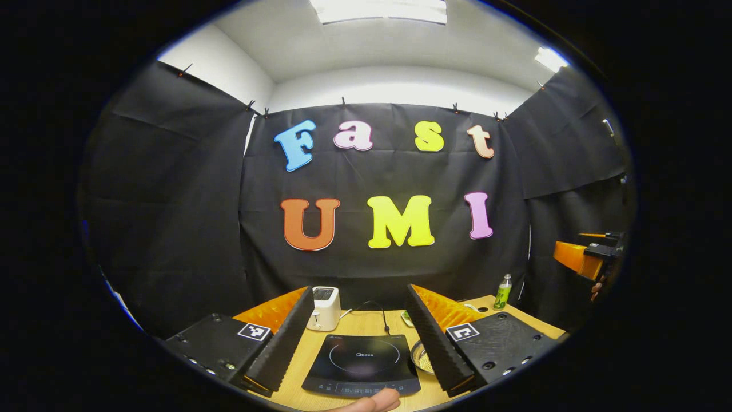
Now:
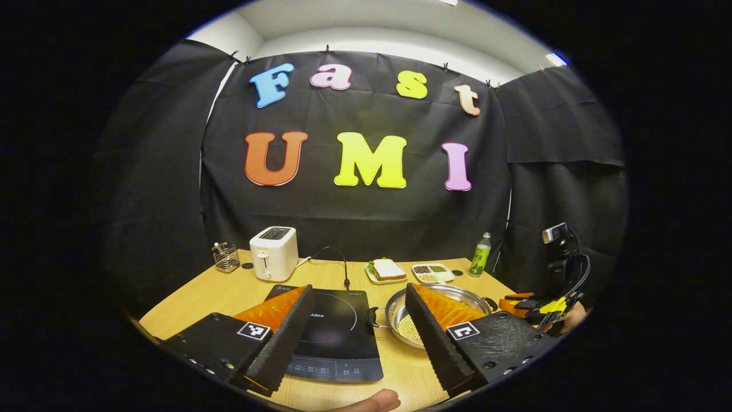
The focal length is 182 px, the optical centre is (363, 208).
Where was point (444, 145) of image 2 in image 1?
[466, 197]
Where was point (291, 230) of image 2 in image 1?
[335, 290]
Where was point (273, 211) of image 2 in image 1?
[314, 272]
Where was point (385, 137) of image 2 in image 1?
[411, 198]
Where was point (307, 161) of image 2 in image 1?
[342, 227]
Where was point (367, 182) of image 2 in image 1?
[399, 243]
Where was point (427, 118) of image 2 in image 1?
[447, 171]
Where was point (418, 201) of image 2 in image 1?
[446, 254]
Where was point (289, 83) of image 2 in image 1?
[313, 144]
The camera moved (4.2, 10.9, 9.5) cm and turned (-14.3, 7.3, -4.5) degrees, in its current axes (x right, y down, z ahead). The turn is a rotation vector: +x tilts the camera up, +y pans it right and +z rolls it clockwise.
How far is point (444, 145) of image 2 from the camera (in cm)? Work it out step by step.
Match in image 1: (466, 197)
Lens distortion: too large to triangulate
Estimated depth ≈ 82.9 cm
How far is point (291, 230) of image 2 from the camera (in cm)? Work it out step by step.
Match in image 1: (335, 290)
Lens distortion: too large to triangulate
Estimated depth ≈ 64.8 cm
